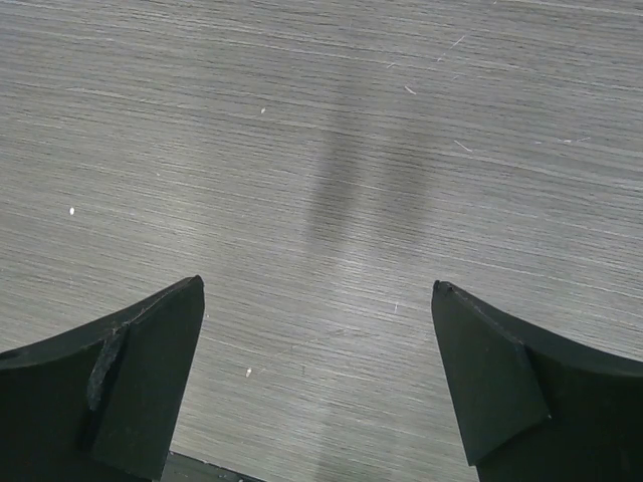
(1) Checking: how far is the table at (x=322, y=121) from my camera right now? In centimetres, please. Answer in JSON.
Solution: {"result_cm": 25.4}
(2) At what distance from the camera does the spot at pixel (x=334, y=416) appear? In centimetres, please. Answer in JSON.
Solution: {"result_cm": 29.8}
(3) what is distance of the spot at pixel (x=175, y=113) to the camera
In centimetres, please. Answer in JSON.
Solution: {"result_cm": 27.0}
